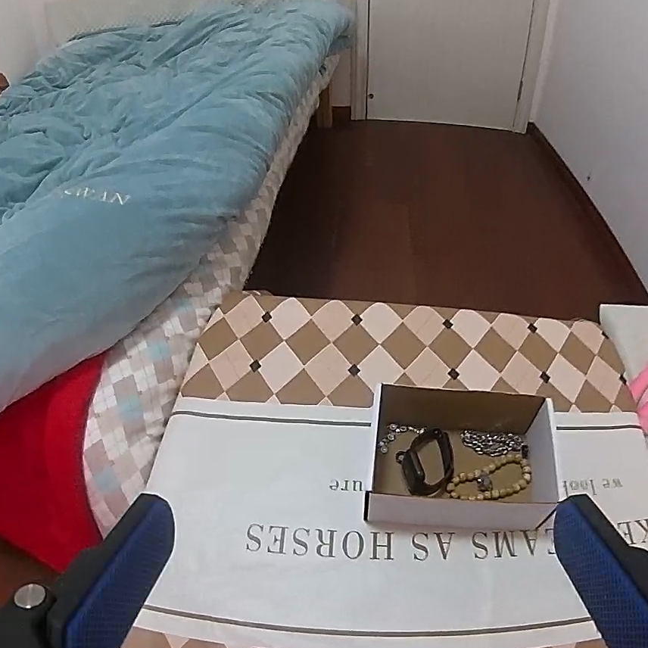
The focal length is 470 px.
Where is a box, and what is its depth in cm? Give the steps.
Position in the image: (409, 406)
Edges: (460, 529), (469, 390)
Span in pixels = √((469 − 460)² + (529 − 390)²) = 139 px
Physical span ≈ 14.0 cm
Distance from the camera = focal length × physical span ÷ span in pixels = 470 × 14.0 ÷ 139 = 47.3 cm
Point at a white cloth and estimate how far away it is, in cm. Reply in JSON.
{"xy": [645, 334], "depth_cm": 93.9}
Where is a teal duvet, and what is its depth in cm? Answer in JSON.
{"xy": [35, 232], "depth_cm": 44.8}
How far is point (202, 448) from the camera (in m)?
0.49
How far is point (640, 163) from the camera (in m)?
1.21
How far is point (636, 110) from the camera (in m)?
1.17
